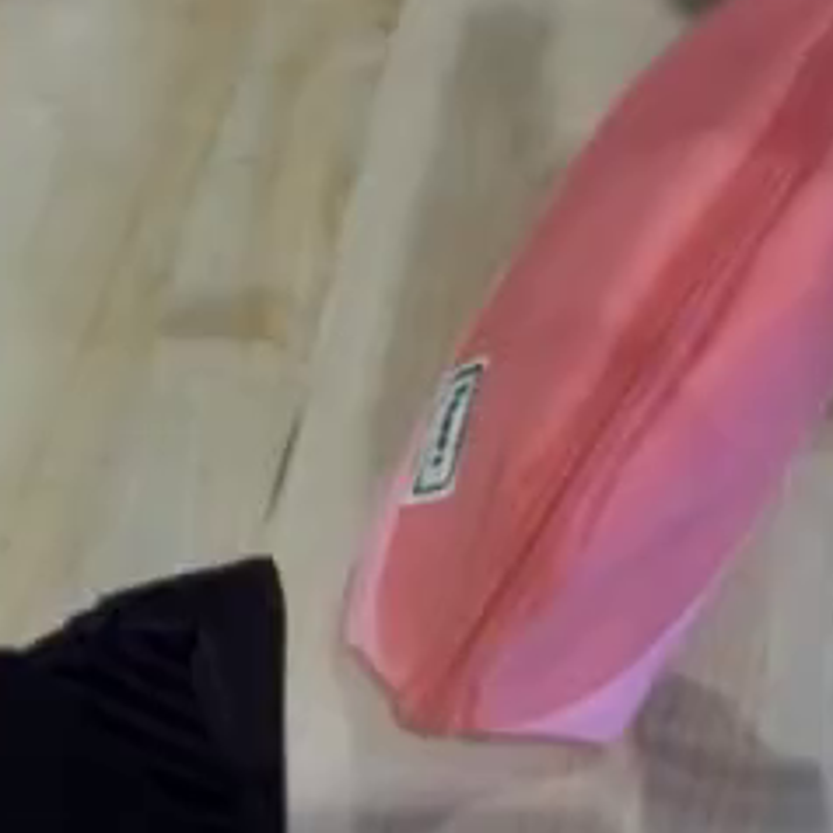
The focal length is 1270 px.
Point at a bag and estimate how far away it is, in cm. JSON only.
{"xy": [673, 316], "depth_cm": 27.5}
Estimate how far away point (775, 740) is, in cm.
32.7
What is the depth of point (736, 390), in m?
0.27
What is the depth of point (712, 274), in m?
0.28
